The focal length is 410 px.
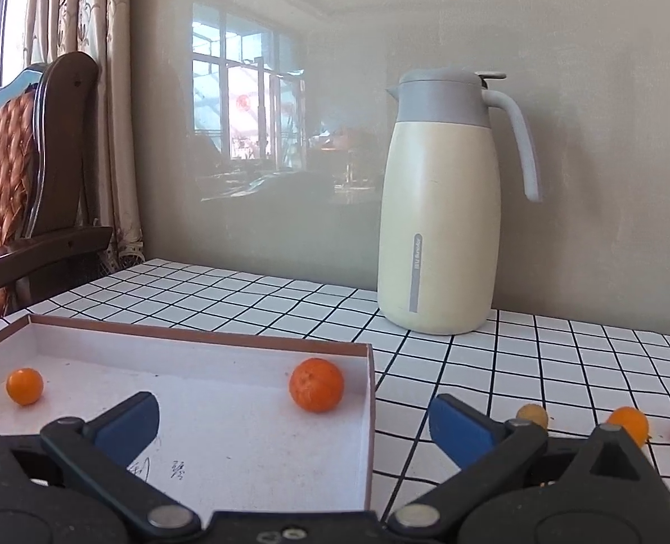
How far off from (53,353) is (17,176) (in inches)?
17.16

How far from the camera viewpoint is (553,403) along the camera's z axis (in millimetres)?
301

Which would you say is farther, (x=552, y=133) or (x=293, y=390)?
(x=552, y=133)

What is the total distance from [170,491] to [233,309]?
0.964 feet

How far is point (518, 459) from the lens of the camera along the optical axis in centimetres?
7.2

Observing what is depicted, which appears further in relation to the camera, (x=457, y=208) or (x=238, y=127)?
(x=238, y=127)

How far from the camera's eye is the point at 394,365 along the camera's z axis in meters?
0.367

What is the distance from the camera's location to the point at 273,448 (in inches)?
9.93

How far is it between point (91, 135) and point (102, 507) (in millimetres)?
784

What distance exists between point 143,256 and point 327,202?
0.384 m

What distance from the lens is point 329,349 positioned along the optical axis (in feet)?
1.014

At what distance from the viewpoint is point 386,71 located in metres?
0.510

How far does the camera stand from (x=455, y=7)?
0.450 meters

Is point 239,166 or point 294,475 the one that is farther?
point 239,166

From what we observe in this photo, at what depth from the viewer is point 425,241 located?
1.317ft

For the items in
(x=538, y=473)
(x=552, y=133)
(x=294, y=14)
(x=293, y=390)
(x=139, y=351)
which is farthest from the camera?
(x=294, y=14)

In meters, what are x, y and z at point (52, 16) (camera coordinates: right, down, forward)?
(-0.563, -0.548, 0.602)

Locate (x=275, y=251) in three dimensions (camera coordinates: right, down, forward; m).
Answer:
(-0.090, -0.031, 0.641)

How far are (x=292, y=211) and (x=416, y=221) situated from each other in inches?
10.11

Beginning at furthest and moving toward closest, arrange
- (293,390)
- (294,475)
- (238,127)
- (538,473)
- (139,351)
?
(238,127) > (139,351) > (293,390) > (294,475) > (538,473)

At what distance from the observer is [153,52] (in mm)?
639

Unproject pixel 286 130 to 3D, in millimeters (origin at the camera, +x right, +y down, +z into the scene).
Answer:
(-67, -207, 586)

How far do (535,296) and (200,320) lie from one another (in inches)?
16.36
